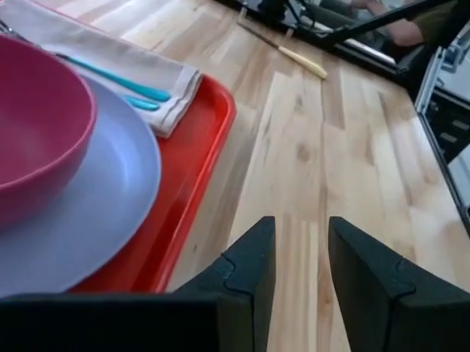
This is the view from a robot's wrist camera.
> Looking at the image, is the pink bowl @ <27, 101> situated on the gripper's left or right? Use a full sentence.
To center on the pink bowl @ <27, 101>, the arm must translate left.
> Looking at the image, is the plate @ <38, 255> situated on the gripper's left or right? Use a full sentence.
To center on the plate @ <38, 255>, the arm must translate left.
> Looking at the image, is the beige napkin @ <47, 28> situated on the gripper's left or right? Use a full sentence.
To center on the beige napkin @ <47, 28>, the arm must translate left.
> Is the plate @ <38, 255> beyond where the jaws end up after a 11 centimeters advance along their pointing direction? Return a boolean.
false
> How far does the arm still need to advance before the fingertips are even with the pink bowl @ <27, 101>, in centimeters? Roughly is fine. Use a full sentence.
For the fingertips to be even with the pink bowl @ <27, 101>, the arm must advance 15 centimeters.
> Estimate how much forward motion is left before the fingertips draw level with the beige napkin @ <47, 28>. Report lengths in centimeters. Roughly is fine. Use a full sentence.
Counting only the direction the gripper points, the beige napkin @ <47, 28> is ahead of the jaw tips by 30 centimeters.
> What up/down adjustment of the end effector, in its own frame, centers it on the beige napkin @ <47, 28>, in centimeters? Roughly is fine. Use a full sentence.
The gripper's vertical error to the beige napkin @ <47, 28>, expressed in its own frame, is 9 centimeters up.
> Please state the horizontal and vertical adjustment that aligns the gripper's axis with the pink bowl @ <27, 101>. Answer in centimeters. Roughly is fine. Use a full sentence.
To line the gripper up with the pink bowl @ <27, 101> in its own frame, it should move 20 centimeters left and 3 centimeters up.
